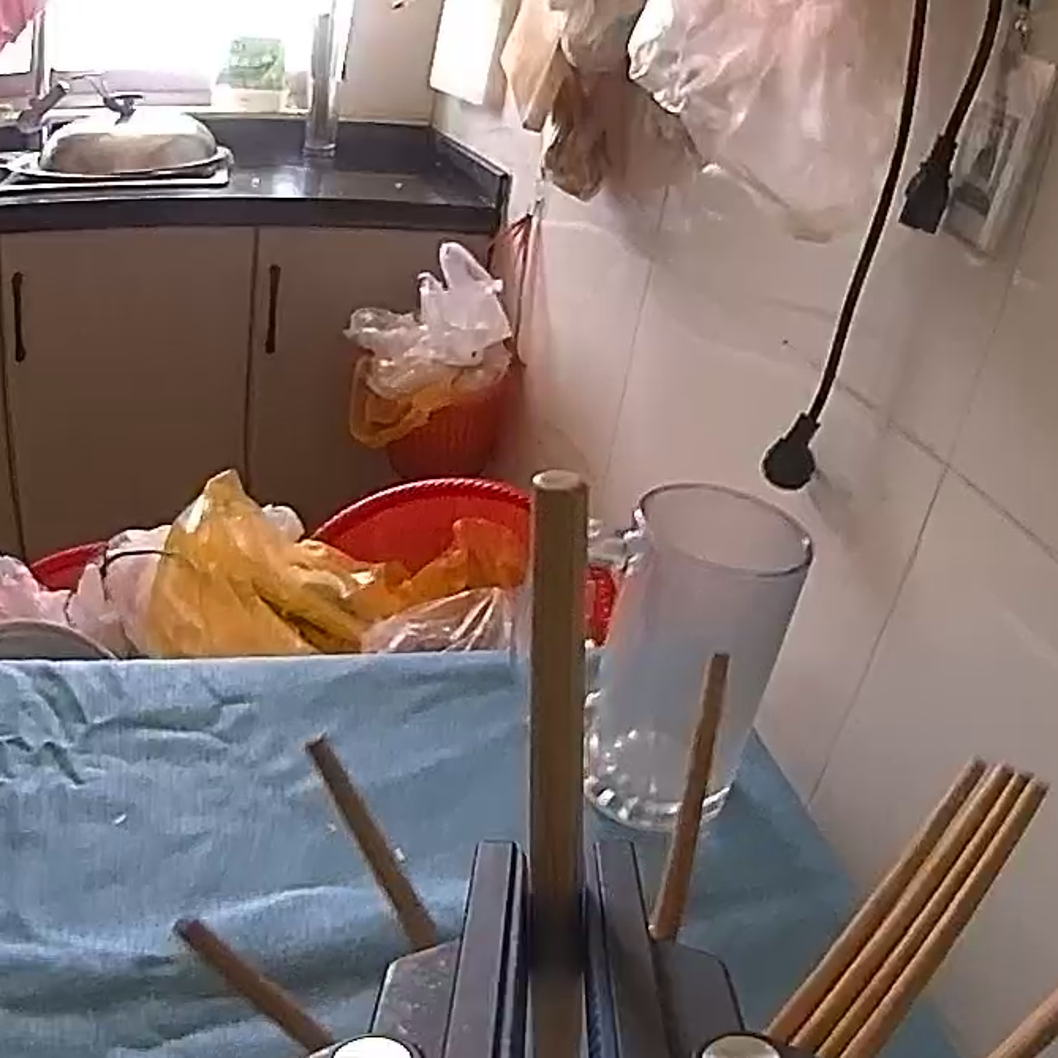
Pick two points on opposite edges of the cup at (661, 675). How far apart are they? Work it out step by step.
True size ≈ 16.9 cm
Edge pixels: (611, 816), (728, 488)
Size in pixels = √((728 − 611)² + (816 − 488)²) = 348 px
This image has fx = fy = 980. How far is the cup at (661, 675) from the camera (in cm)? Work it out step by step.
Depth = focal length × true size ÷ size in pixels = 980 × 16.9 ÷ 348 = 47.6 cm
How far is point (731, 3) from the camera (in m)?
0.51
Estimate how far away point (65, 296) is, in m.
1.17
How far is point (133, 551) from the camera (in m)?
0.78
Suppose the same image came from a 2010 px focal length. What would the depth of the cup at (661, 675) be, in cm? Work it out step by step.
Depth = focal length × true size ÷ size in pixels = 2010 × 16.9 ÷ 348 = 97.6 cm
